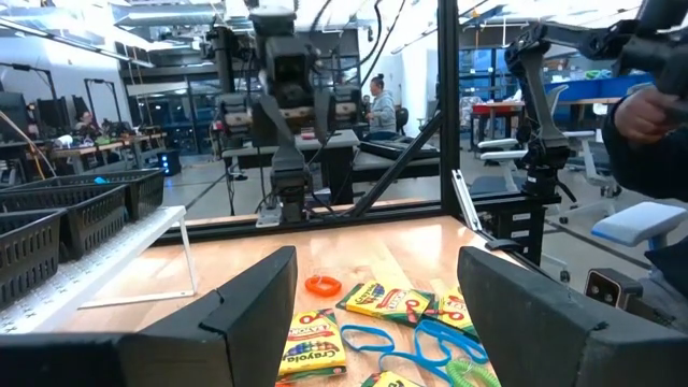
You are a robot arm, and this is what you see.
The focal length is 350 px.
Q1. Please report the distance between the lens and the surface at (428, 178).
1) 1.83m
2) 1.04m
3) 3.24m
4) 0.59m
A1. 2

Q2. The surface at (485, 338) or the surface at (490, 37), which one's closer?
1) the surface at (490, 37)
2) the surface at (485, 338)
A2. 2

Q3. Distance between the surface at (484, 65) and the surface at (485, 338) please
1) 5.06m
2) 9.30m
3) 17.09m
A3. 1

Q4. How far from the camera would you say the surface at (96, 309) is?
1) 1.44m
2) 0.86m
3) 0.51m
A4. 3

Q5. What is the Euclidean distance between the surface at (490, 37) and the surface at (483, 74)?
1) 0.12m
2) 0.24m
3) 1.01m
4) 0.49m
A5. 4

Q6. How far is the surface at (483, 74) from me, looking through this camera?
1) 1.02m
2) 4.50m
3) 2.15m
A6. 2

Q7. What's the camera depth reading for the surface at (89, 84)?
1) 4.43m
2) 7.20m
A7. 1

